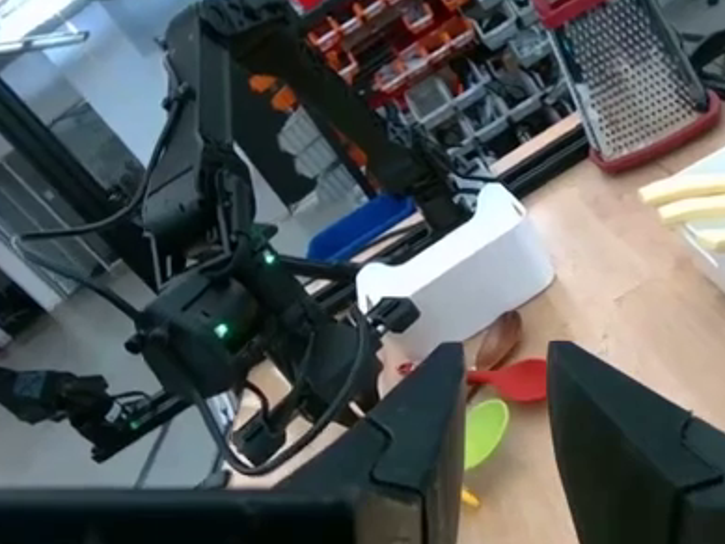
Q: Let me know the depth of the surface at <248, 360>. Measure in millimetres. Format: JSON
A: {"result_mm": 438}
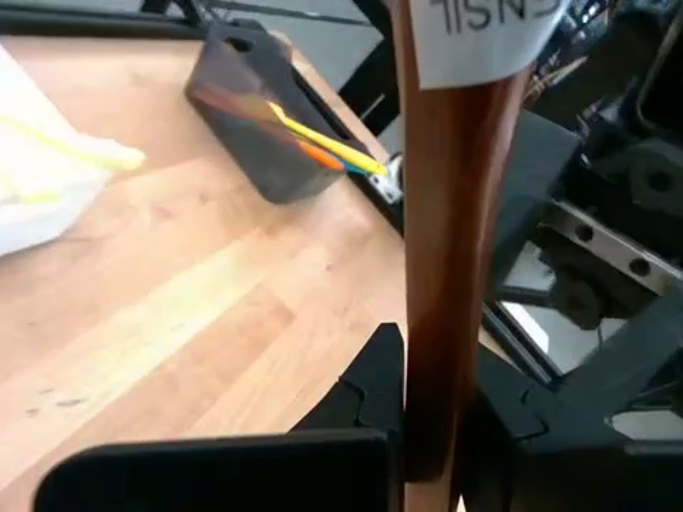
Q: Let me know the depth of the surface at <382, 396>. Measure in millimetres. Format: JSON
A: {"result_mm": 70}
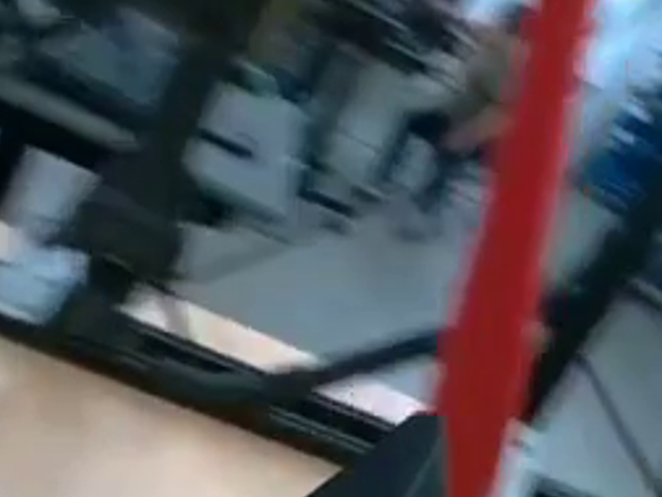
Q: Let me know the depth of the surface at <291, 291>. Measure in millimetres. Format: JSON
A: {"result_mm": 3148}
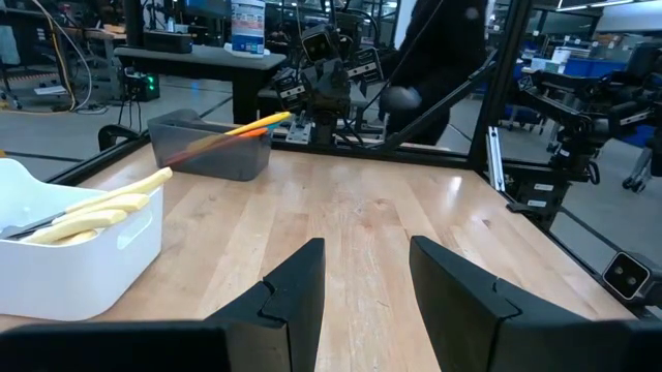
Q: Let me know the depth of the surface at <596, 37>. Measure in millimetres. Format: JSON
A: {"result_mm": 4294}
